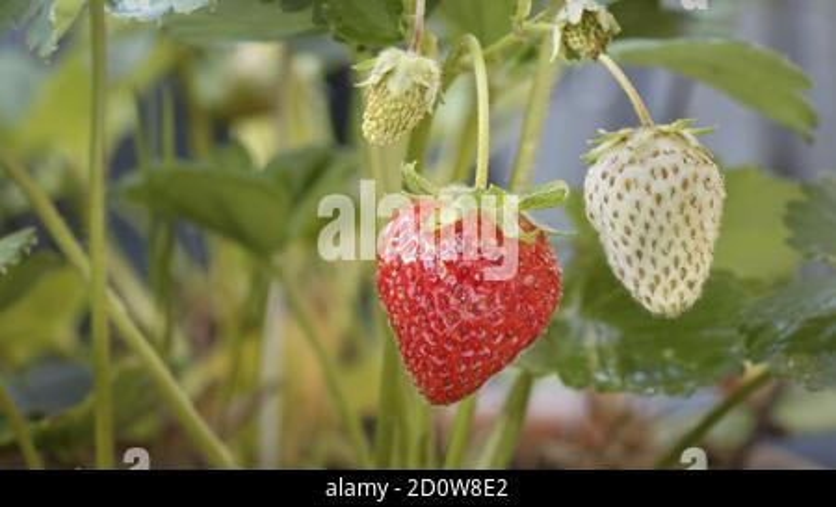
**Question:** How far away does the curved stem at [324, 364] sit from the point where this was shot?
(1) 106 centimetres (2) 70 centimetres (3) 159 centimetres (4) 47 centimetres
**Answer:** (4) 47 centimetres

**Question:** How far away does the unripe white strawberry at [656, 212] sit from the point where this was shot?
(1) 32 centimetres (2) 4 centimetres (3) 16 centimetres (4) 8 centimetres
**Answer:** (1) 32 centimetres

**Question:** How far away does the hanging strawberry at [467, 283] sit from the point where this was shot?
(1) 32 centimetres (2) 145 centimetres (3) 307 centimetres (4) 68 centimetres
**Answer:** (1) 32 centimetres

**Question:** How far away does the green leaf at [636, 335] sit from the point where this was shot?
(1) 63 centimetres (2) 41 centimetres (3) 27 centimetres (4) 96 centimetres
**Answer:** (2) 41 centimetres

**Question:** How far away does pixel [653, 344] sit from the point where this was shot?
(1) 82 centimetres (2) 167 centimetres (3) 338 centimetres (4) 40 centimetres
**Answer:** (4) 40 centimetres

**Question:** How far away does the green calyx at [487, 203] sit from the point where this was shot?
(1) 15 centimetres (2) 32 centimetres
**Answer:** (2) 32 centimetres

